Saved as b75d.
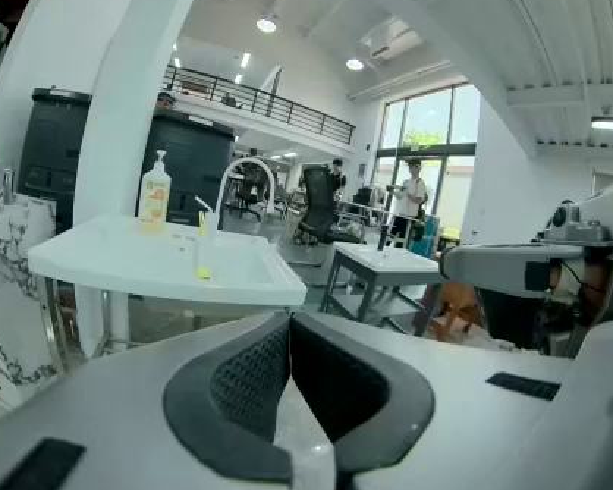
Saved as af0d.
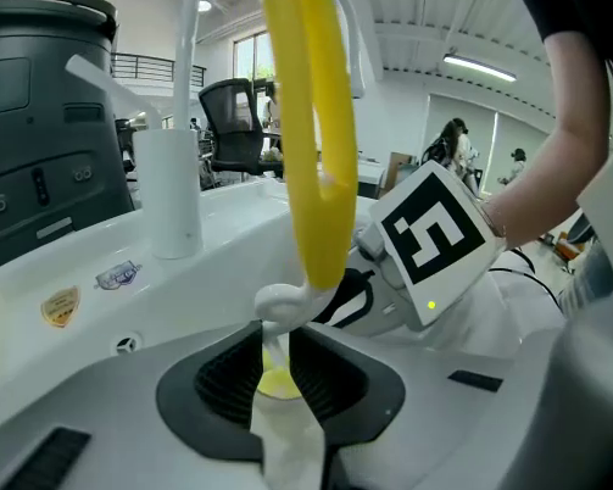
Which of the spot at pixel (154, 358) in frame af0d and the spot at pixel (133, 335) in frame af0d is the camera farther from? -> spot at pixel (133, 335) in frame af0d
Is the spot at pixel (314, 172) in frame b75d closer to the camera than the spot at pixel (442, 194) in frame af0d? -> no
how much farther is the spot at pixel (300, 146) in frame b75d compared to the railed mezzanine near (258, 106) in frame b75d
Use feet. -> 3.5
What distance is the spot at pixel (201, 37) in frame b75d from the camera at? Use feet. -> 11.7
